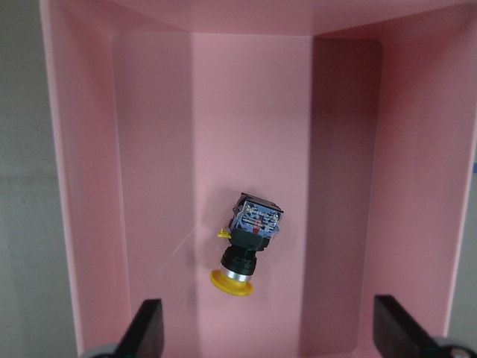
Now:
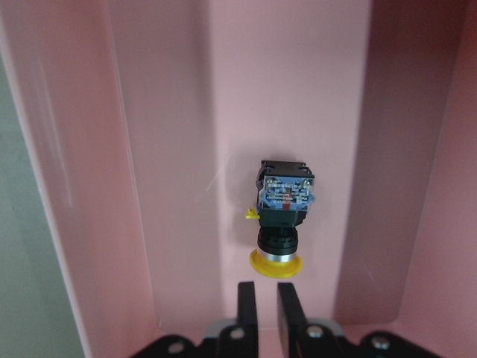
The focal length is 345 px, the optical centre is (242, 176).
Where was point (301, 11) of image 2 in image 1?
[260, 84]
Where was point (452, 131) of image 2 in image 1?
[381, 173]
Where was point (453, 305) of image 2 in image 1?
hidden
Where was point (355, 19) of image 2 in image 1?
[300, 90]
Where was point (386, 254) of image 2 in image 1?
[342, 281]
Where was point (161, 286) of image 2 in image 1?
hidden
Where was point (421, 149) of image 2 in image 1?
[359, 188]
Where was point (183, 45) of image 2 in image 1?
[171, 107]
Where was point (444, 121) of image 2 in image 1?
[374, 165]
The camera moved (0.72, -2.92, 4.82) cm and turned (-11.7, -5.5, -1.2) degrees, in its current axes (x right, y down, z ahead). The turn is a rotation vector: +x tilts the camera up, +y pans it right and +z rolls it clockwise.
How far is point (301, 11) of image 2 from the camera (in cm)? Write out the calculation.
Same point in image 1: (260, 84)
Lens distortion: small
With the camera's turn undone = (260, 84) rotated by (11.7, 5.5, 1.2) degrees = (299, 2)
Parallax in y = 2 - 11 = -9 px, too small to triangulate
Depth ~ 20.6 cm
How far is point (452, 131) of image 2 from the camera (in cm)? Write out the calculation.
Same point in image 1: (381, 173)
Lens distortion: small
With the camera's turn undone = (381, 173) rotated by (11.7, 5.5, 1.2) degrees = (426, 103)
Parallax in y = 103 - 131 = -28 px
Pixels from centre = 103 - 176 = -73 px
Depth = (focal length * move down - pixels from centre * move ahead) / parallax = (345 * (-2.92) - (-73) * 4.82) / (-28) = (-1007.4 - (-351.86)) / (-28) = -655.54 / (-28) = 23.4 cm
